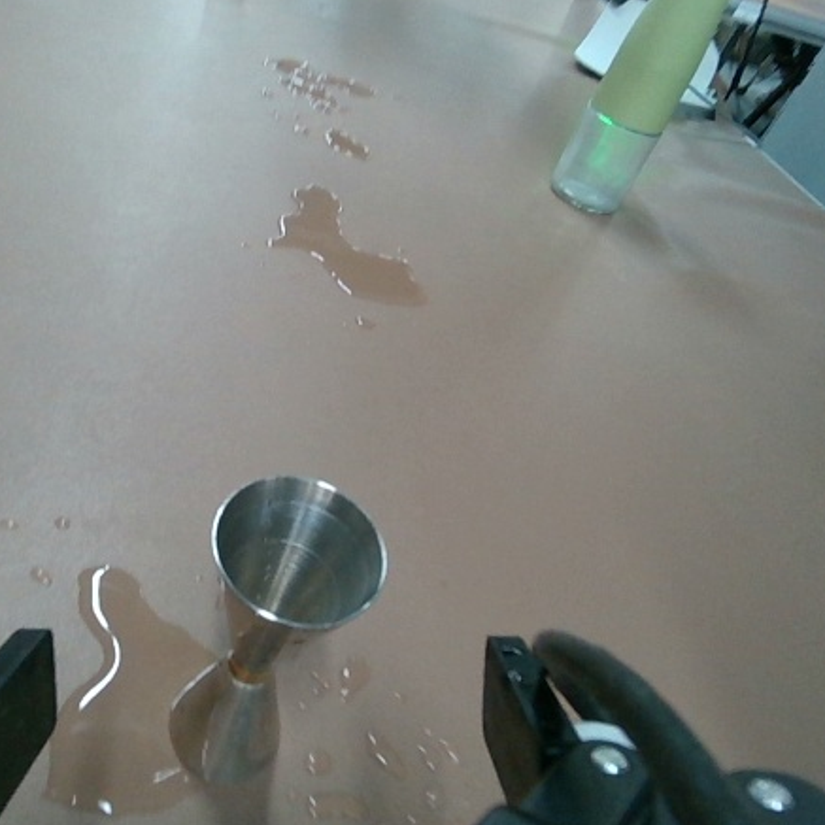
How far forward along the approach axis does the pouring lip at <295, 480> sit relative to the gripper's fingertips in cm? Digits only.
5.3

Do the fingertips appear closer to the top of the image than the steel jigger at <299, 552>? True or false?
False

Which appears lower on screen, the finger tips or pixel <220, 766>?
Pixel <220, 766>

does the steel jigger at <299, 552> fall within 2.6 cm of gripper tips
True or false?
False

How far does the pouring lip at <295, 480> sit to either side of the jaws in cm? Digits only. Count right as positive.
0.4

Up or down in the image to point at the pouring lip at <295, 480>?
up

